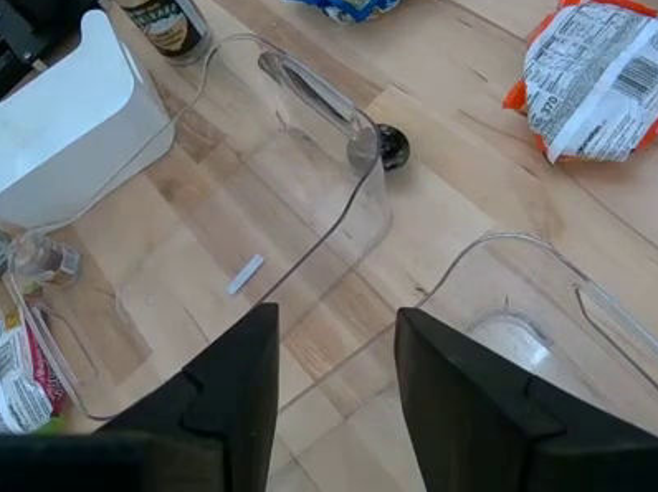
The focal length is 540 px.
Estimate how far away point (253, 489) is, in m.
0.08
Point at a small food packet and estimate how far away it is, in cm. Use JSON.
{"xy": [617, 61], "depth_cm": 35.8}
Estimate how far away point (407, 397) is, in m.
0.09
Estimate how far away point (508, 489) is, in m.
0.06
